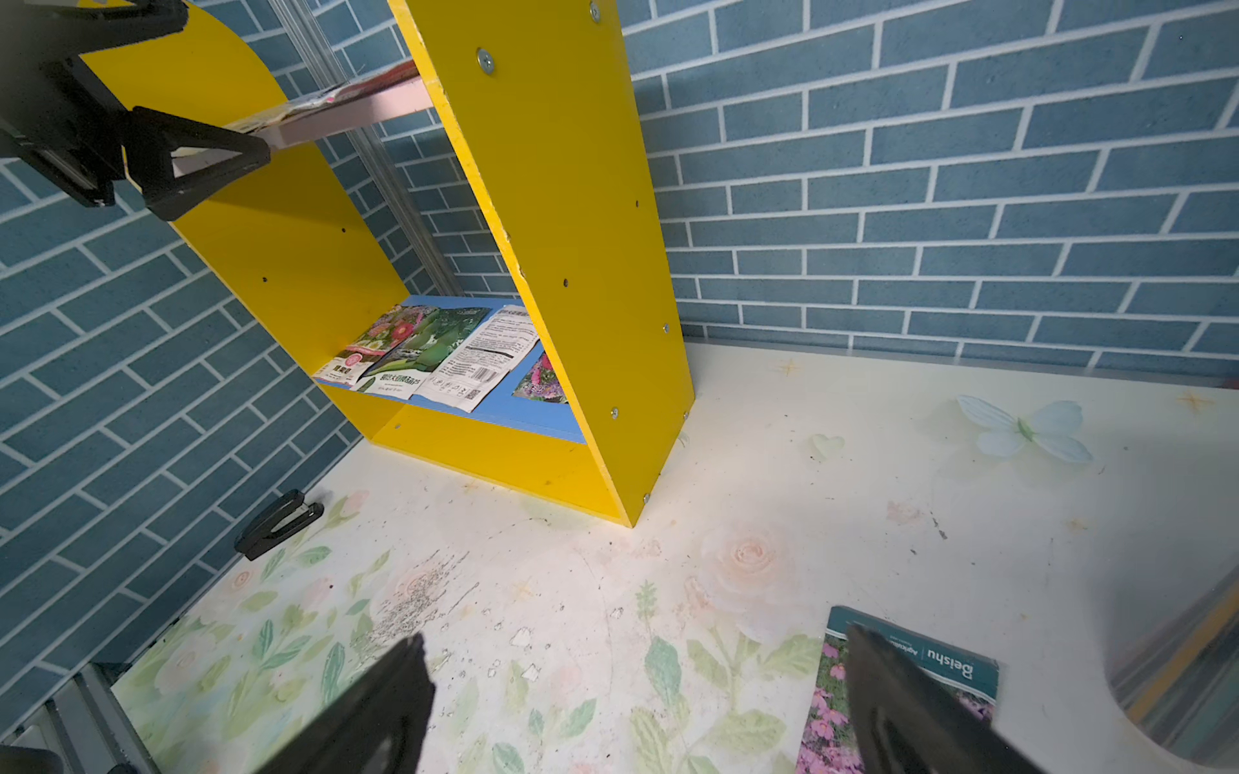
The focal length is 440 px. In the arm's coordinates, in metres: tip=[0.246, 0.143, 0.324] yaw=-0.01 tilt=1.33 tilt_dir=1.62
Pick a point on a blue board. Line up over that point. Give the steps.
Blue board: at (513, 412)
Going straight down, the gripper lands: below the picture
Offset right in the picture ~ -0.165 m
Offset up in the picture ~ 0.295 m
Picture right, in the arm's axes = (cos(yaw), sin(yaw)) = (cos(-0.01), sin(-0.01)) = (1.000, -0.010)
Picture up, in the arm's axes = (-sin(yaw), cos(yaw)) = (0.010, 1.000)
Move = offset right * picture right + offset up * picture up = -0.165 * (1.000, -0.010) + 0.295 * (0.010, 1.000) = (-0.162, 0.297) m
Goal = tip + move = (0.246, 0.143) + (-0.162, 0.297) = (0.084, 0.440) m
Distance to move = sqrt((-0.162)**2 + 0.297**2) = 0.338 m
Lined up before moving (within 0.02 m)? 0.338 >= 0.02, so no
